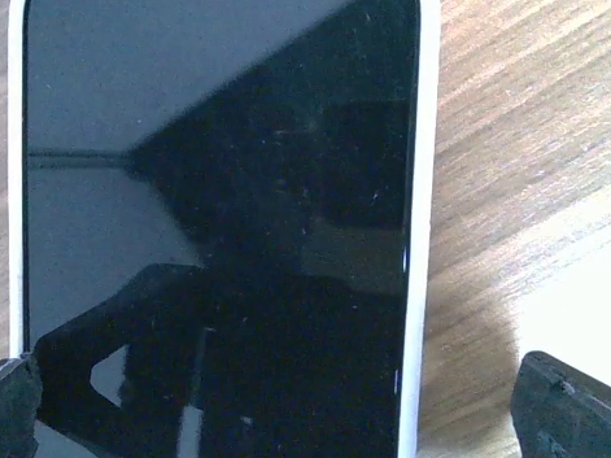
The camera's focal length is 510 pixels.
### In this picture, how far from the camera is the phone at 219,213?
Approx. 3.8 in

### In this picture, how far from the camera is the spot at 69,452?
Approx. 4.1 in

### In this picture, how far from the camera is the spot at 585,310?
Approx. 4.0 in

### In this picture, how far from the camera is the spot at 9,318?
Approx. 4.1 in

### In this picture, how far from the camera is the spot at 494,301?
Approx. 4.0 in

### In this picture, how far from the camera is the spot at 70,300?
Approx. 3.9 in

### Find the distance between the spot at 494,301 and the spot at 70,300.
Approx. 3.3 in

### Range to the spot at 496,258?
Approx. 3.9 in

